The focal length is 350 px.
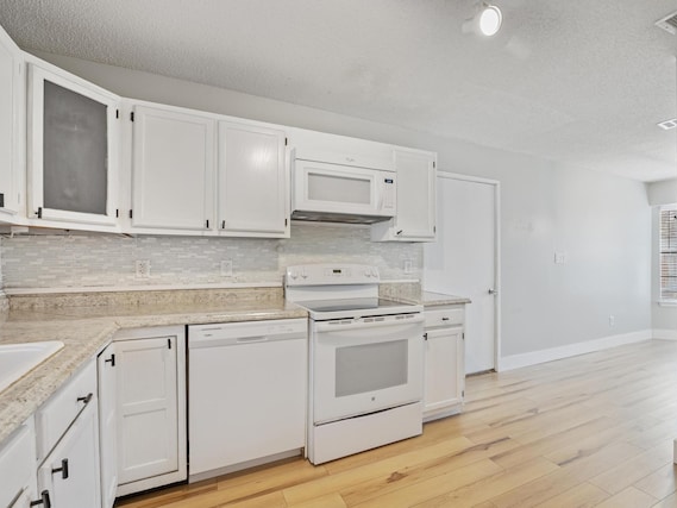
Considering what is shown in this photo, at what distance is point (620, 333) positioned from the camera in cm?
498

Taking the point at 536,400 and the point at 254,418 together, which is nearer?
the point at 254,418

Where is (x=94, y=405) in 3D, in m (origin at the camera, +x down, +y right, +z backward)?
(0.62, -1.00, -1.43)

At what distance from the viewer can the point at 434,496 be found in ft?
5.99

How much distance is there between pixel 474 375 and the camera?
364 centimetres

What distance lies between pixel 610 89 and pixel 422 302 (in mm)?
2046

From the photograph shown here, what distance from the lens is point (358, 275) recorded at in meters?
2.82

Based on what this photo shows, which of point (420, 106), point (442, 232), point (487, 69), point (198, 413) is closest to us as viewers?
point (198, 413)

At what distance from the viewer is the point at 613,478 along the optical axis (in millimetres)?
1965

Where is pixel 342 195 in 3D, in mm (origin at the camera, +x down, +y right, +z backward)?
(-414, 26, -2461)

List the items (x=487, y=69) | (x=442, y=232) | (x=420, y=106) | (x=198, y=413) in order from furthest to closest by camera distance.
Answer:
(x=442, y=232) > (x=420, y=106) > (x=487, y=69) > (x=198, y=413)

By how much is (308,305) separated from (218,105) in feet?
5.24

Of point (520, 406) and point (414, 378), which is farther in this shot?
point (520, 406)

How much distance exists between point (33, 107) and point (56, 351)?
3.87 feet

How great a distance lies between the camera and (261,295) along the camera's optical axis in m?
2.55

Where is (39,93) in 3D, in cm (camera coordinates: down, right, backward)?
(-75, -140, -163)

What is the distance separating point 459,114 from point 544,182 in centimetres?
195

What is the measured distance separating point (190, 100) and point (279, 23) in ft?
3.20

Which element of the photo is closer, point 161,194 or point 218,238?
point 161,194

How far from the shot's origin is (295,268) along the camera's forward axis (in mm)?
2585

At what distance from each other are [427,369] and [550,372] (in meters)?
2.05

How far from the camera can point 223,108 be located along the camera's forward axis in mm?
2549

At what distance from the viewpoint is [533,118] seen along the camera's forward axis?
119 inches
